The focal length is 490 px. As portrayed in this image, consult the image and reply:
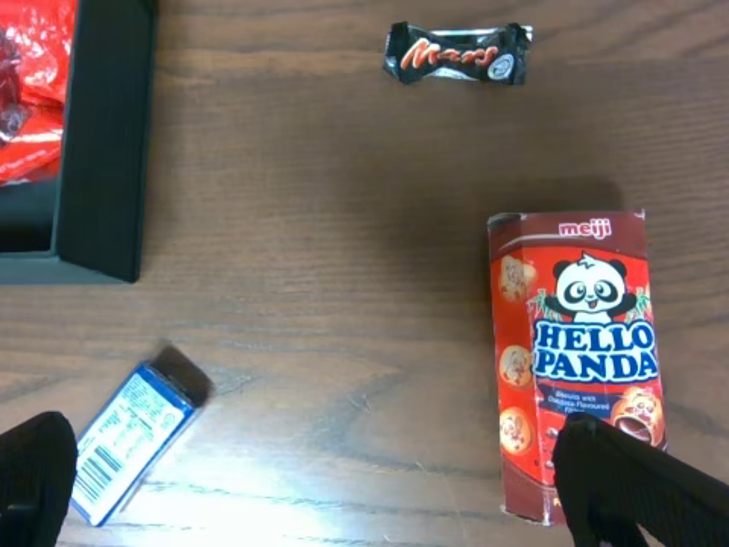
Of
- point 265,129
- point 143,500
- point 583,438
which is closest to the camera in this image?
point 583,438

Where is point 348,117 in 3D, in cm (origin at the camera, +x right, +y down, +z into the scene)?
(-1.0, -9.4, 29.7)

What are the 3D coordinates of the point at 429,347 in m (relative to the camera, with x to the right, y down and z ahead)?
(0.034, 0.040, 0.276)

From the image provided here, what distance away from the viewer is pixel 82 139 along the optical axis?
0.705ft

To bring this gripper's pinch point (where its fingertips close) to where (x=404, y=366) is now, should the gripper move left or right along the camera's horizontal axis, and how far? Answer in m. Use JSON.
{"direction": "right", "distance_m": 0.032}

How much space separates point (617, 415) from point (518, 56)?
193mm

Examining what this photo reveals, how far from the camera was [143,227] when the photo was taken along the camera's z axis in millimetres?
282

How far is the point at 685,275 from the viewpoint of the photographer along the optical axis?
287mm

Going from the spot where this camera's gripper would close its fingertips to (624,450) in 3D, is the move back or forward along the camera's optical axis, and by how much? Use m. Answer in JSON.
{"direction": "back", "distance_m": 0.017}

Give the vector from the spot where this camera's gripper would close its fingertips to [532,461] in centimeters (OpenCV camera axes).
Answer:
(8.5, 5.0, 13.6)

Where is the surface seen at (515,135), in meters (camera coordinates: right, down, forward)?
(0.087, -0.081, 0.298)

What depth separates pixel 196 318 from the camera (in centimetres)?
27.5

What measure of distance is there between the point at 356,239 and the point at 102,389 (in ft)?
0.552

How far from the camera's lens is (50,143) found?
246mm

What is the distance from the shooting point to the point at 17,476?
0.075 metres

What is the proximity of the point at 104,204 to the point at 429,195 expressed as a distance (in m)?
0.177

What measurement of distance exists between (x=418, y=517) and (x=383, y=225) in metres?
0.158

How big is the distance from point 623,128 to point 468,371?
6.62 inches

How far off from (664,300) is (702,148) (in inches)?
3.63

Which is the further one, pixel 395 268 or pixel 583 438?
pixel 395 268

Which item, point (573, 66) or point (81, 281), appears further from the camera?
point (573, 66)

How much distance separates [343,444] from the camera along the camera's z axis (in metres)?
0.266

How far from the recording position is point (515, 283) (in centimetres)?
24.6

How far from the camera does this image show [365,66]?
0.304 metres

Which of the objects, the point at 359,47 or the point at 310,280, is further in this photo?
the point at 359,47

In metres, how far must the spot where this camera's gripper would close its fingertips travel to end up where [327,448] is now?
0.181

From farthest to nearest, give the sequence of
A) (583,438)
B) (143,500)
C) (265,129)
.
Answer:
(265,129), (143,500), (583,438)
